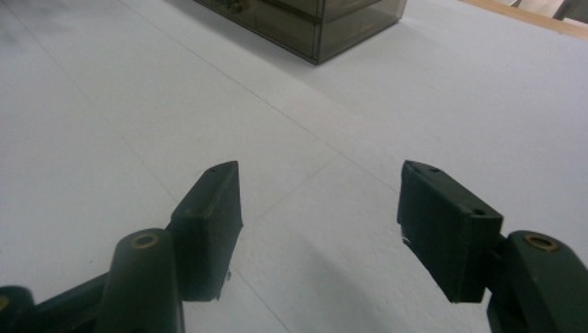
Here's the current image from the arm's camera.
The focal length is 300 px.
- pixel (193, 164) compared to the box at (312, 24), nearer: Pixel (193, 164).
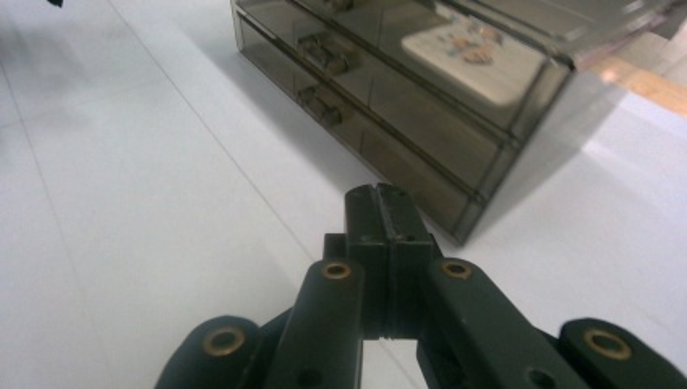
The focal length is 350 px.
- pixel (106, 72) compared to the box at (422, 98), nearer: The box at (422, 98).
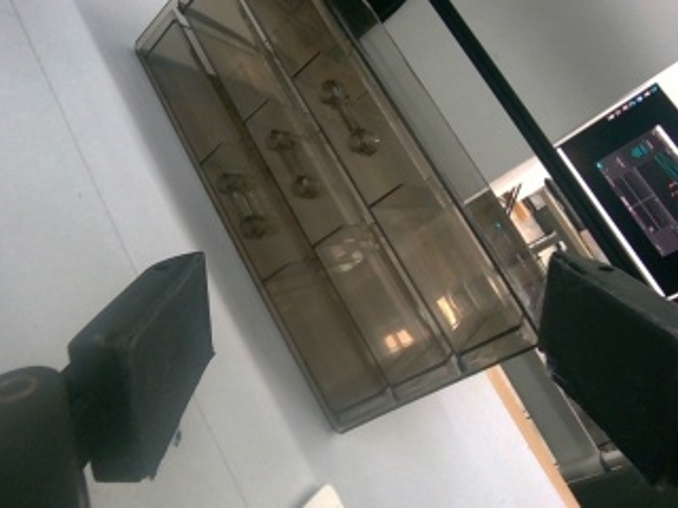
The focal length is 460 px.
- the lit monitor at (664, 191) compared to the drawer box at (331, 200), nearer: The drawer box.
